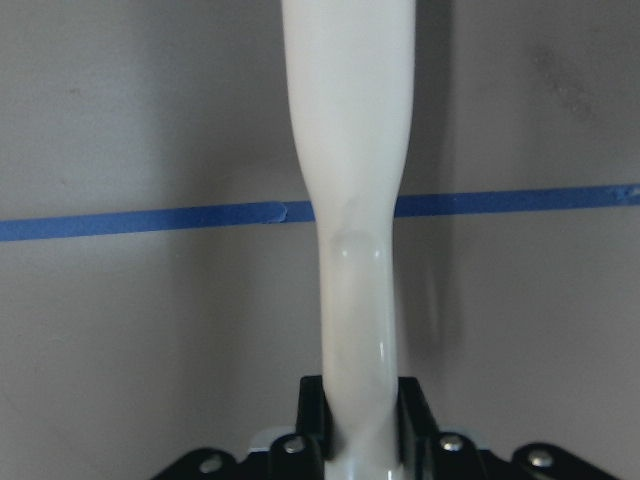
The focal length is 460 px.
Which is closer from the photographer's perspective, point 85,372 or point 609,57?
point 609,57

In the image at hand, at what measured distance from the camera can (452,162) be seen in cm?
20.7

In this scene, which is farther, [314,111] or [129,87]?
[129,87]

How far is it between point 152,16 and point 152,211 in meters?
0.08

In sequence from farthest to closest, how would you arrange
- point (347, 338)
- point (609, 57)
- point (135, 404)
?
point (135, 404), point (609, 57), point (347, 338)

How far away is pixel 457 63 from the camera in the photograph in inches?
7.70

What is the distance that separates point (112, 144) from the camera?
20.7 cm

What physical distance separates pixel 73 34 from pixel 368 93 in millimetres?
139

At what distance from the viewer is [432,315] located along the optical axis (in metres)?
0.23

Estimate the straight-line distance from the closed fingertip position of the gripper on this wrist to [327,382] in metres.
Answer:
0.03

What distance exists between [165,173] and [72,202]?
0.05 metres

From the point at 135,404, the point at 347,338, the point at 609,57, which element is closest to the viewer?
the point at 347,338

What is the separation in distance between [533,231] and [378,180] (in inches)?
4.34

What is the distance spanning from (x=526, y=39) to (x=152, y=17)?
15.6cm

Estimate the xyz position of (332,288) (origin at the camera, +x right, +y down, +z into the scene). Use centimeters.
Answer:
(0.3, 1.4, 14.1)

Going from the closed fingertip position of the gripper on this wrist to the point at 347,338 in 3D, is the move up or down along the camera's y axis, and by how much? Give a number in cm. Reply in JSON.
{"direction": "up", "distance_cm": 2.9}

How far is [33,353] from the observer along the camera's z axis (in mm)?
236

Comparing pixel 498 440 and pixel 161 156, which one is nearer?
pixel 161 156

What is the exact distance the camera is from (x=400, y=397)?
0.478ft

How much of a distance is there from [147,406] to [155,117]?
0.15 meters

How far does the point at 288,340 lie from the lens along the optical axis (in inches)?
9.13

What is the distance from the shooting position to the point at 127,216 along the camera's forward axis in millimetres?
216

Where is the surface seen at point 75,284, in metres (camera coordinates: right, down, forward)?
(-0.120, 0.021, 0.225)

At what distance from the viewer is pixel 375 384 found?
139mm

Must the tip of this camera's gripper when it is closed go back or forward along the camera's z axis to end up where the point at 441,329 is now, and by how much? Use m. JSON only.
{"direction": "forward", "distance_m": 0.069}

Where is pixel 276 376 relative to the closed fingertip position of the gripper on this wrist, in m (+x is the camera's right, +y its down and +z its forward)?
(-0.036, 0.012, 0.077)

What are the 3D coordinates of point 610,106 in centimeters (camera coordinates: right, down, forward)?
(12.4, -5.8, 20.0)
